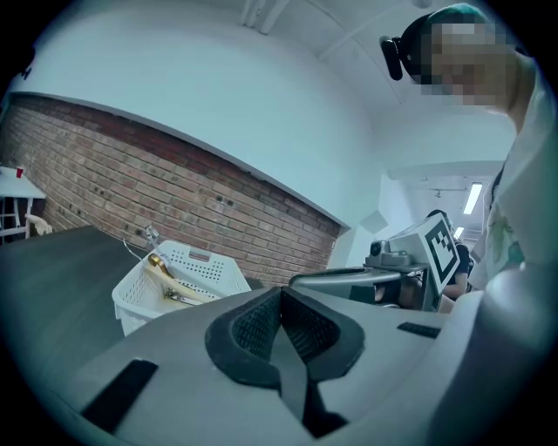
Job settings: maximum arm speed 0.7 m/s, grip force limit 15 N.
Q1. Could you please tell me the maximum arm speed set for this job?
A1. The maximum arm speed is 0.7 m/s.

Q2. Guess how far the spot at (193, 269) is from the lens. Use inches.
A2. around 16.3 inches

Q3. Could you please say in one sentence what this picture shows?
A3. It shows a wide-angle view past a gripper towards a white basket on a table, with a brick wall behind and a person on the right.

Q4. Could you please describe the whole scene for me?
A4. A dark gripper points out over a table in a room with a brick lower wall and a white upper wall. A white plastic basket holding some utensil-like items sits on the table. On the right, a person with a blurred face and something dark worn on the head leans in near a device with a black-and-white square marker.

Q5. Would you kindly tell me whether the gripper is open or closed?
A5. It looks closed.

Q6. Between the spot at (307, 316) and the spot at (221, 240), which is at greater depth?
A6. the spot at (221, 240)

Q7. Camera distance of the basket near (210, 273)? Use inches.
A7. around 17.5 inches

